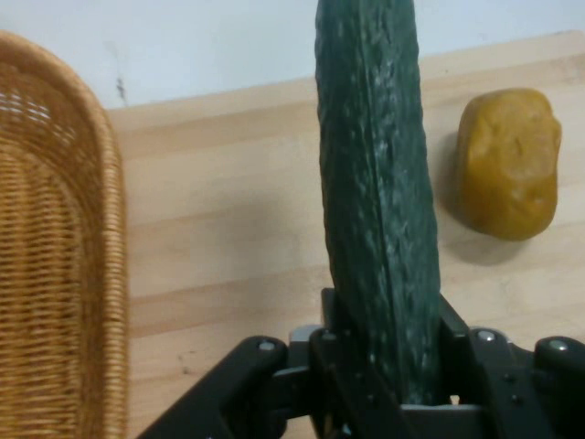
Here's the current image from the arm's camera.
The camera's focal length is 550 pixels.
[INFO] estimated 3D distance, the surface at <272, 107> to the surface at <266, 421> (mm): 275
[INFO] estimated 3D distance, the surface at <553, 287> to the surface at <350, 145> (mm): 224
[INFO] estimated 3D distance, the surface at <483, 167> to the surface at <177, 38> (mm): 234
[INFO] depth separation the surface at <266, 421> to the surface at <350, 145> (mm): 23
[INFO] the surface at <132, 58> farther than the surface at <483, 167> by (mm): 94
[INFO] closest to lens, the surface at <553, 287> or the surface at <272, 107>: surface at <553, 287>
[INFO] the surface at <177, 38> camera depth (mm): 400
